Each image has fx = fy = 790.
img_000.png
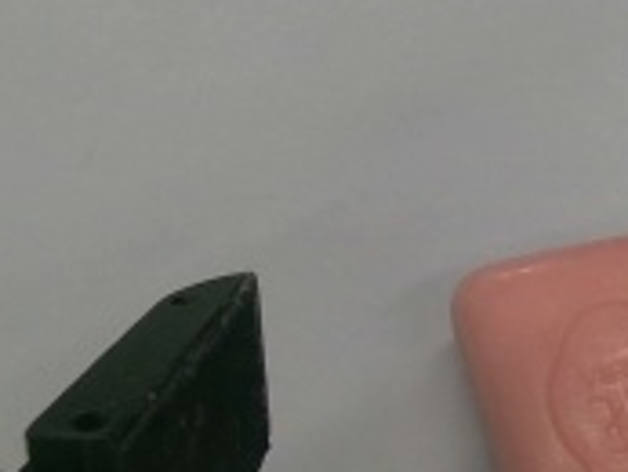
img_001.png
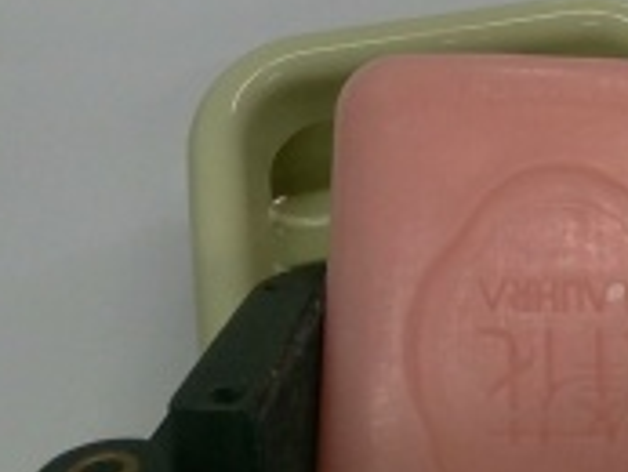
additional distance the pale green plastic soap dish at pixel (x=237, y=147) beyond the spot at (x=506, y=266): 6 centimetres
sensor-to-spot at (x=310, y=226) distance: 14 centimetres
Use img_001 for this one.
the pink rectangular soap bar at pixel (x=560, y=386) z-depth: 7 centimetres
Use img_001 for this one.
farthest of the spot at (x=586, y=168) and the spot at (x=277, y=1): the spot at (x=277, y=1)
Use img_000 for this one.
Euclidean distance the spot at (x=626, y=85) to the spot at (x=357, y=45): 8 centimetres
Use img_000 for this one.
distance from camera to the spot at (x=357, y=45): 23 centimetres
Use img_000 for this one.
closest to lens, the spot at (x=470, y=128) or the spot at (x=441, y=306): the spot at (x=441, y=306)
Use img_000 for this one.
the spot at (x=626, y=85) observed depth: 21 centimetres
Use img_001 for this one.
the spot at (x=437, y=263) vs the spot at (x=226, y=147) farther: the spot at (x=226, y=147)
